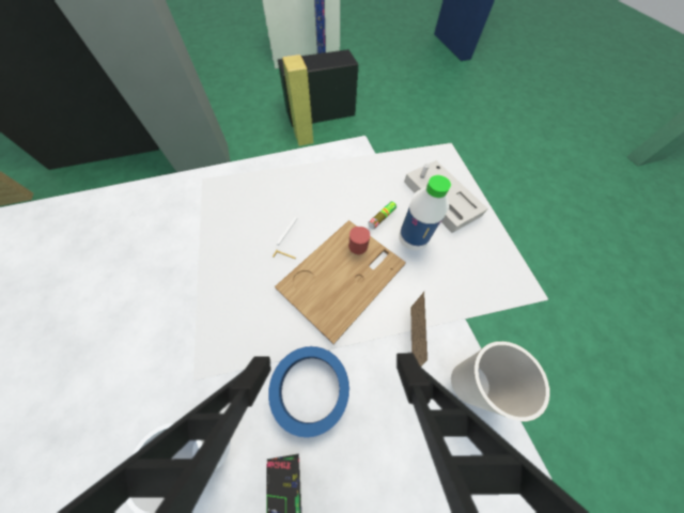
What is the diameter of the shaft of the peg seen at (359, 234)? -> Approx. 0.03 meters
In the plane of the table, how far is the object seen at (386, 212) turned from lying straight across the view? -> Approx. 47°
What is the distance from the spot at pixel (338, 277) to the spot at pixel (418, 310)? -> Approx. 0.13 meters
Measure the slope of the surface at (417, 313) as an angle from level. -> Approx. 90°
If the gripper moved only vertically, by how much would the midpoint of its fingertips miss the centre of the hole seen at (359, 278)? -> Approx. 0.15 meters
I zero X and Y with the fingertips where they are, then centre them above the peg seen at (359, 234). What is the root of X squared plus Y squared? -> Approx. 0.21 meters
